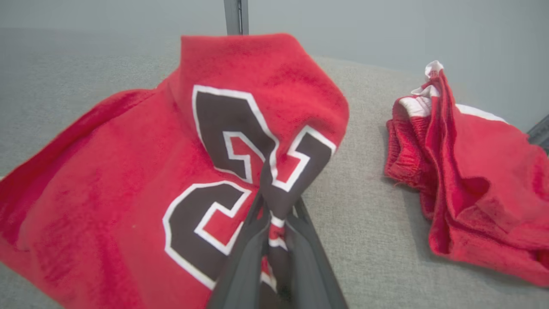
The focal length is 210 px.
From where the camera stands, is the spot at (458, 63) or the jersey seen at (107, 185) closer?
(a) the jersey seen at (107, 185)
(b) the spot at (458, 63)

(a)

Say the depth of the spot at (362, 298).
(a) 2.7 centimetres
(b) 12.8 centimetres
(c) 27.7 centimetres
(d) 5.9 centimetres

(b)

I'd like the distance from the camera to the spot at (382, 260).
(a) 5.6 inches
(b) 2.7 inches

(a)

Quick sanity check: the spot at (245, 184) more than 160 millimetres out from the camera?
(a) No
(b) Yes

(a)

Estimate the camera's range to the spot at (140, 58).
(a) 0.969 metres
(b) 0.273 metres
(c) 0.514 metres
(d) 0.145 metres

(b)

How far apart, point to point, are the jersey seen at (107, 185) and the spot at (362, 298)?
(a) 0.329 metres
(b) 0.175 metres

(b)

